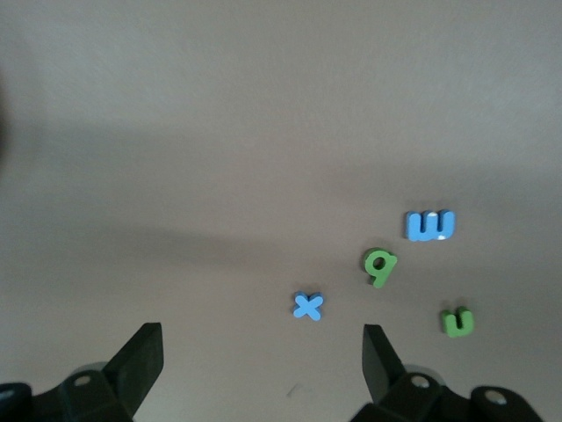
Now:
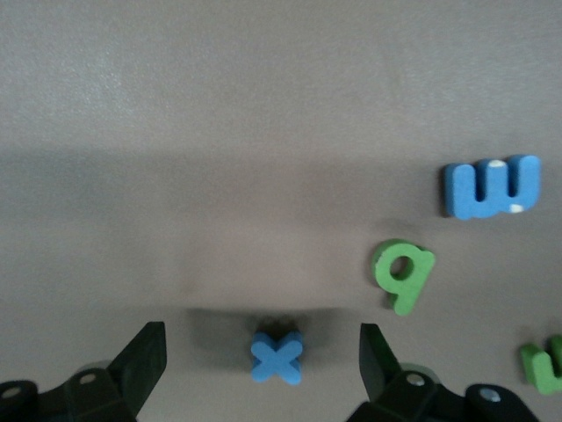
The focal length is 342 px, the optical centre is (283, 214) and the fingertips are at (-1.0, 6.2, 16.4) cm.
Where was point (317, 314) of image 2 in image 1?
[331, 284]
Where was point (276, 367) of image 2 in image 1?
[307, 310]
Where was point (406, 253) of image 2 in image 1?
[382, 256]
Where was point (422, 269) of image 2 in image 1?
[390, 264]
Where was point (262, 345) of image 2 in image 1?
[302, 298]
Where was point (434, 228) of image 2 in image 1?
[398, 243]
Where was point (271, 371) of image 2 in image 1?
[304, 312]
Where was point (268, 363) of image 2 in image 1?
[303, 308]
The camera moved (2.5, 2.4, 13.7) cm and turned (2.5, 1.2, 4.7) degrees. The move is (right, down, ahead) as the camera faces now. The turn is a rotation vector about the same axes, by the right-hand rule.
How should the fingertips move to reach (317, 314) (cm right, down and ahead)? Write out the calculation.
Same point in image 1: (331, 284)
Lens distortion: small
With the camera's turn undone = (331, 284) rotated by (-2.5, -1.2, -4.7) degrees = (330, 296)
Disparity in y = 296 - 314 = -18 px
Pixels from centre = 296 - 214 = 82 px
Depth = (focal length * move down - pixels from centre * move ahead) / disparity = (342 * 2.4 - 82 * 13.7) / (-18) = (820.8 - 1123.4) / (-18) = -302.6 / (-18) = 16.8 cm
Right of the camera = (x - centre x) * depth / focal length = (317 - 283) * 16.8 / 342 = 1.7 cm
Down from the camera = (y - centre y) * depth / focal length = (314 - 214) * 16.8 / 342 = 4.9 cm
From the fingertips = (right, down, depth) - fingertips = (1.7, 4.9, 16.8) - (-1.0, 6.2, 16.4) = (2.7, -1.3, 0.4) cm
Between the fingers? maybe
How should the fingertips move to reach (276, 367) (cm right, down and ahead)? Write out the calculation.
Same point in image 1: (307, 310)
Lens distortion: small
With the camera's turn undone = (307, 310) rotated by (-2.5, -1.2, -4.7) degrees = (309, 324)
Disparity in y = 324 - 367 = -43 px
Pixels from centre = 324 - 214 = 110 px
Depth = (focal length * move down - pixels from centre * move ahead) / disparity = (342 * 2.4 - 110 * 13.7) / (-43) = (820.8 - 1507) / (-43) = -686.2 / (-43) = 16.0 cm
Right of the camera = (x - centre x) * depth / focal length = (276 - 283) * 16.0 / 342 = -0.3 cm
Down from the camera = (y - centre y) * depth / focal length = (367 - 214) * 16.0 / 342 = 7.2 cm
From the fingertips = (right, down, depth) - fingertips = (-0.3, 7.2, 16.0) - (-1.0, 6.2, 16.4) = (0.7, 1.0, -0.4) cm
Between the fingers? yes
